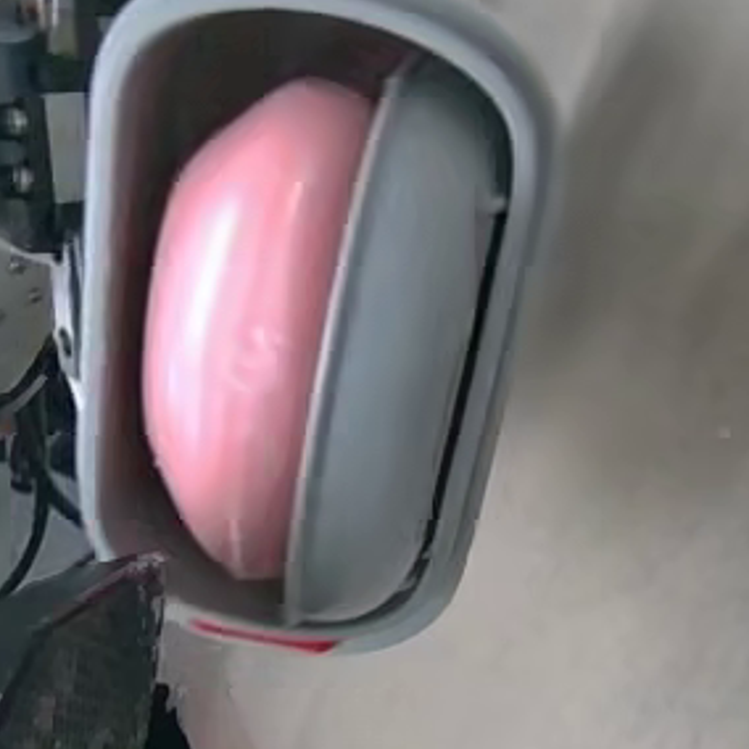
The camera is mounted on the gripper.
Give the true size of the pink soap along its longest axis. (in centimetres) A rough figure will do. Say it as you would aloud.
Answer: Four centimetres
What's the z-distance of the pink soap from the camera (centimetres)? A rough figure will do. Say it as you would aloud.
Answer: Nine centimetres
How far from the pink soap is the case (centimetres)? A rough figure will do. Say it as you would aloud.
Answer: Two centimetres
